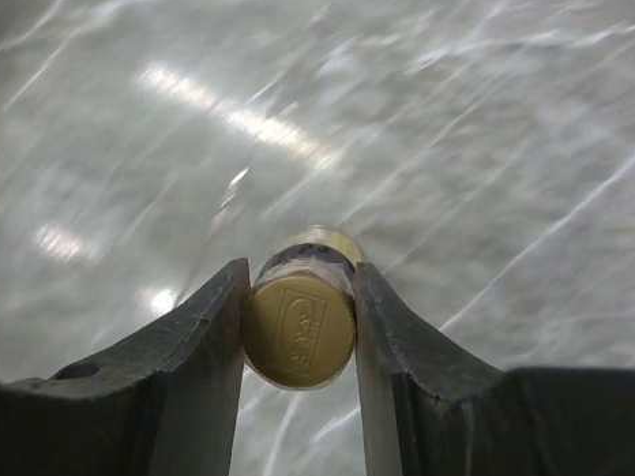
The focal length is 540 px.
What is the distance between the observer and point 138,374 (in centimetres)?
7.4

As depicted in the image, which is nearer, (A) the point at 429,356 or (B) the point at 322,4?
(A) the point at 429,356

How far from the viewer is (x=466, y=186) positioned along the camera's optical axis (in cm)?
27.7

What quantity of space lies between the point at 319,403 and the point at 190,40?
0.21m

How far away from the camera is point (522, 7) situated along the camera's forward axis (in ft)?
0.91

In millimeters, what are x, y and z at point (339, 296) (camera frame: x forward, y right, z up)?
(123, 5, -13)

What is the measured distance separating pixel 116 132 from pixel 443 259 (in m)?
0.19

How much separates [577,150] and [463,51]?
78 millimetres

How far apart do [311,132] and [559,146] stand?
129mm

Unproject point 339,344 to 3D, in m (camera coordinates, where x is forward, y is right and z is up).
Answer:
(0.124, 0.005, -0.024)

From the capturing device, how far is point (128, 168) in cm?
29.4

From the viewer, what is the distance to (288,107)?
287 millimetres

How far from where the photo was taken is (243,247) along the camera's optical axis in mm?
287

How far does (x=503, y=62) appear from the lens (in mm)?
277

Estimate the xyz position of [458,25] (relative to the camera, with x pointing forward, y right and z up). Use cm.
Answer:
(28.0, 7.5, 11.4)

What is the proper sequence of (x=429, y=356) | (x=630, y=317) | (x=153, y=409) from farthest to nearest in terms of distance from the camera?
(x=630, y=317)
(x=429, y=356)
(x=153, y=409)

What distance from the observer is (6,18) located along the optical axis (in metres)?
0.30

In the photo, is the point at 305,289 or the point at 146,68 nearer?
the point at 305,289

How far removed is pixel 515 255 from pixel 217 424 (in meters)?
0.22

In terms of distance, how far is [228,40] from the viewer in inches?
11.45

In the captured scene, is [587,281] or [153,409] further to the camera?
[587,281]

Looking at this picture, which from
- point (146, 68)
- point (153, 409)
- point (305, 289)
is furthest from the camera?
point (146, 68)

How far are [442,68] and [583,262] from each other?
0.12 metres
